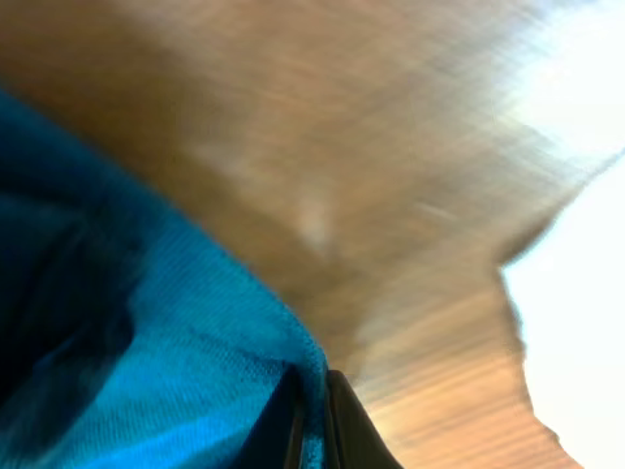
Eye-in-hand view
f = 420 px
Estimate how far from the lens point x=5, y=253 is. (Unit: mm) 70
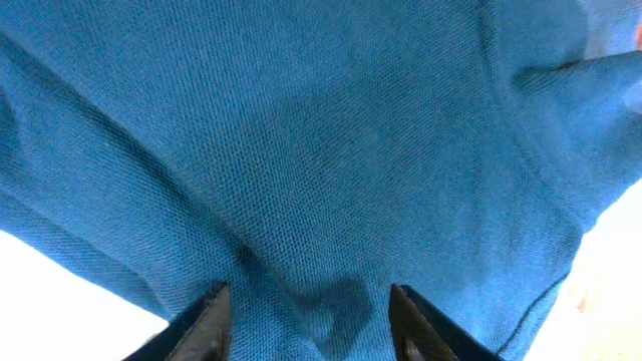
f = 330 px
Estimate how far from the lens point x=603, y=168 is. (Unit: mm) 145
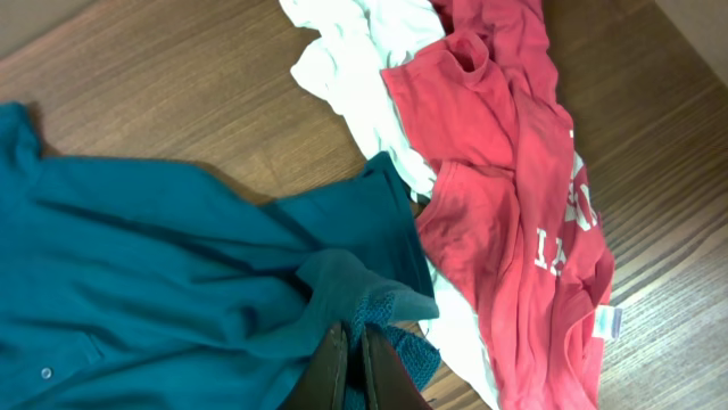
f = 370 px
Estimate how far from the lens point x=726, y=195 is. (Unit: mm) 401
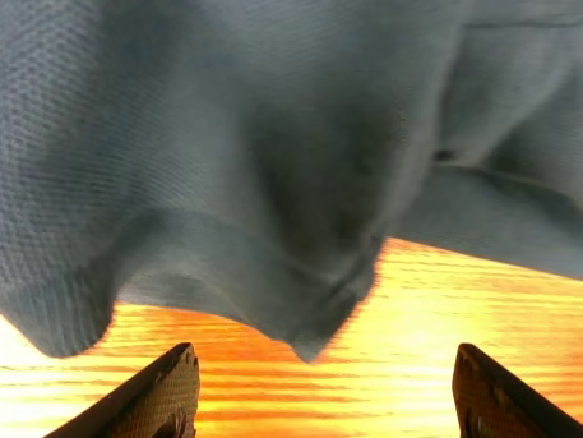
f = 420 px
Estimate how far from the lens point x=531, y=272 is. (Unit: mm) 158
